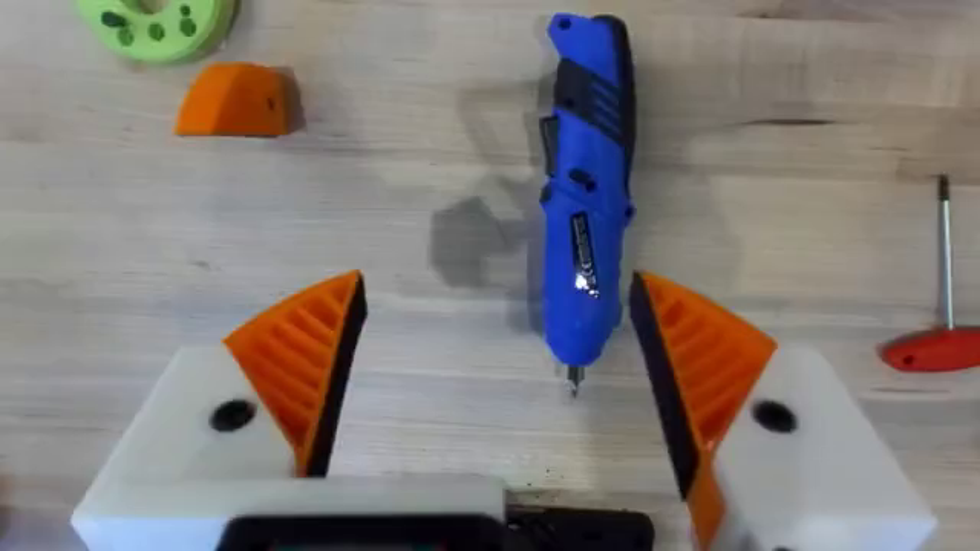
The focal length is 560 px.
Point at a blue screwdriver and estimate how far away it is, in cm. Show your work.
Pixel: (587, 199)
Endpoints: (543, 190), (628, 192)
Size in the image = √((628 − 543)² + (192 − 190)²) = 85 px
True size ≈ 4.9 cm
Depth = focal length × true size ÷ size in the image = 560 × 4.9 ÷ 85 = 32.3 cm
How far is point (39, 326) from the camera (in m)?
0.390
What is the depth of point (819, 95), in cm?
33.6
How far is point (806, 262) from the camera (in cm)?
36.0
